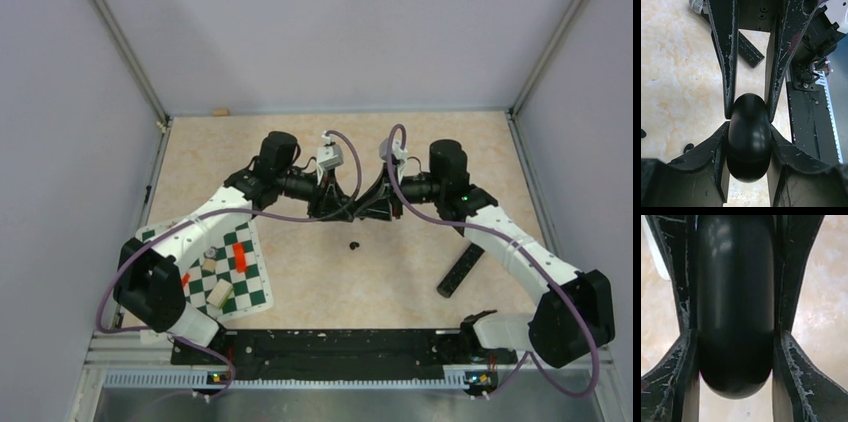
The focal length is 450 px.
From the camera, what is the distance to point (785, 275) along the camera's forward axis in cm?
14.2

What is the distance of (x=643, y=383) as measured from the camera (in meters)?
0.100

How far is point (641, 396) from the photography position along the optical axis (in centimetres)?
9.1

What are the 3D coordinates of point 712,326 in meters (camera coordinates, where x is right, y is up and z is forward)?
(-0.009, -0.002, 0.131)

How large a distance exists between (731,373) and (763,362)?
10 millimetres

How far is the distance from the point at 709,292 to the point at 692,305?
1.6 centimetres

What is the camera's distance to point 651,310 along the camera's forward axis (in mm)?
465

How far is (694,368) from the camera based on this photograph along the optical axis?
0.383 ft

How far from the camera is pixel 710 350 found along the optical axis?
13.3 cm

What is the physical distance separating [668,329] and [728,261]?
1.084 ft

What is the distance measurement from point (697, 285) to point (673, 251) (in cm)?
1.3

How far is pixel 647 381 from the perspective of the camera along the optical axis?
10.0 centimetres

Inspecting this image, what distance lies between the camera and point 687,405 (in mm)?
96

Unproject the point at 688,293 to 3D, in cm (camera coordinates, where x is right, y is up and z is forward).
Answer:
(-1.8, 0.8, 14.3)

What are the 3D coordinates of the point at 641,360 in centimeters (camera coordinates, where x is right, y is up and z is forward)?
(-10.0, -4.0, 44.3)

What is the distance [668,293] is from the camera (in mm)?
469
